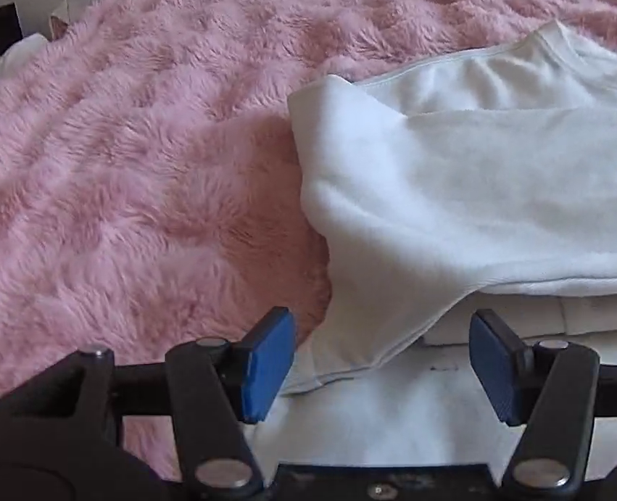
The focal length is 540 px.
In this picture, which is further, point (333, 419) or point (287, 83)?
point (287, 83)

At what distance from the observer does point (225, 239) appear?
26.0cm

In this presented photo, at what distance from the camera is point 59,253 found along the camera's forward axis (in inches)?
10.21

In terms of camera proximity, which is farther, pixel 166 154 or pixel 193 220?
pixel 166 154

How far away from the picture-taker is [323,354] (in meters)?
0.193

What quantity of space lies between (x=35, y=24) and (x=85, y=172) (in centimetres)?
174.7

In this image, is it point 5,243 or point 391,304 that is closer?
point 391,304

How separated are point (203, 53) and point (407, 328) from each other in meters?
0.335

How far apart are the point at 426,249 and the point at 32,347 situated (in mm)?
172

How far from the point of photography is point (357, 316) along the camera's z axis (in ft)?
0.645

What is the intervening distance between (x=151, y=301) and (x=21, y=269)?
0.081 meters

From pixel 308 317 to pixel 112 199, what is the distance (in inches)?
5.60

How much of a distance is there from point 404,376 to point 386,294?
3.0 cm

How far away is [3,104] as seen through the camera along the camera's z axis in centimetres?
40.4

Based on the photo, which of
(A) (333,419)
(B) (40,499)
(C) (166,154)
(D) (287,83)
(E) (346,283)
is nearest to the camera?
(B) (40,499)

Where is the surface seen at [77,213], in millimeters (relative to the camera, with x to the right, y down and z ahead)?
(-130, -17, 283)

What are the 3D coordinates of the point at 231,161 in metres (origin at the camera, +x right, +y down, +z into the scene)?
(-0.045, -0.051, 0.308)

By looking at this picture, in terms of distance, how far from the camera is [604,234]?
21.1 centimetres

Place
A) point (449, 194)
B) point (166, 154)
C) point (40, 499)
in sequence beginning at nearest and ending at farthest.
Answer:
point (40, 499)
point (449, 194)
point (166, 154)

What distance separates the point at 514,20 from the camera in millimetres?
411

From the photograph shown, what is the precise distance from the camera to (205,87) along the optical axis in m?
0.396

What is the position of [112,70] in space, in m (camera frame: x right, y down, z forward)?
(-0.173, -0.148, 0.427)

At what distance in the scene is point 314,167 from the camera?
0.253m
